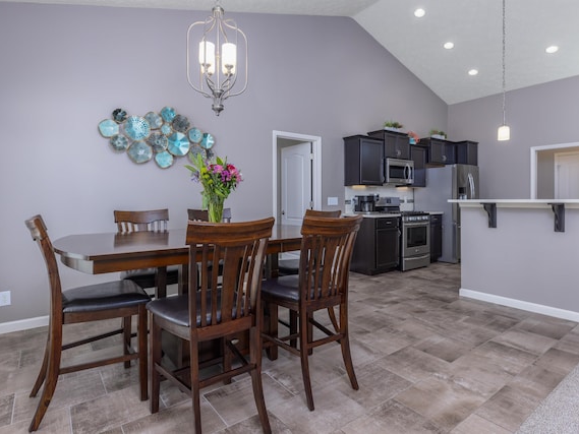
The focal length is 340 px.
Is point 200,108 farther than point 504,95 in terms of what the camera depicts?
No

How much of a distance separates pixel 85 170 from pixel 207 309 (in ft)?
7.72

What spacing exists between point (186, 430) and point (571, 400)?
2043 millimetres

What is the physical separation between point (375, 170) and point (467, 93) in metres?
3.01

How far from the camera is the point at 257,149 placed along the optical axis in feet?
14.2

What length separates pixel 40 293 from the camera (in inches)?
118

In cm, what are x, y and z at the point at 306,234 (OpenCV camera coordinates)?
(9, 9, 180)

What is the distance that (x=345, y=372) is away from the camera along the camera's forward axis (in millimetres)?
2224

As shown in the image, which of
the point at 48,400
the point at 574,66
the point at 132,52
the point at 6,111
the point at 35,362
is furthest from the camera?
the point at 574,66

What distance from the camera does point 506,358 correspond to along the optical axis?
95.9 inches

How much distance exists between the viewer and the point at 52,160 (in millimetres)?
3015

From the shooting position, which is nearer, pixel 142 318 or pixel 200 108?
pixel 142 318

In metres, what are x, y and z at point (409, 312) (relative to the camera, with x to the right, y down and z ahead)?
(1.16, 0.93, 3.40)

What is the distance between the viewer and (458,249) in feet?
19.8

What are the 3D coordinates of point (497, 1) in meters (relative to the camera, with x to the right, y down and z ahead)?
(2.78, -2.90, 4.74)

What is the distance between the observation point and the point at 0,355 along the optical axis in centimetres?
239

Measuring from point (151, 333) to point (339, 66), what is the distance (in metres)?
4.79

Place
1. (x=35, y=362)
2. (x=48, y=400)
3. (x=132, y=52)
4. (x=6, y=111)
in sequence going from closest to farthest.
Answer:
1. (x=48, y=400)
2. (x=35, y=362)
3. (x=6, y=111)
4. (x=132, y=52)

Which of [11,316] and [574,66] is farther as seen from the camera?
[574,66]

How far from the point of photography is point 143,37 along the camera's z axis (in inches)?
136

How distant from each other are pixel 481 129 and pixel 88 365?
24.2ft

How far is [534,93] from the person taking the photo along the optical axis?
615 cm

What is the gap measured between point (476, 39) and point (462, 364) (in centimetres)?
514
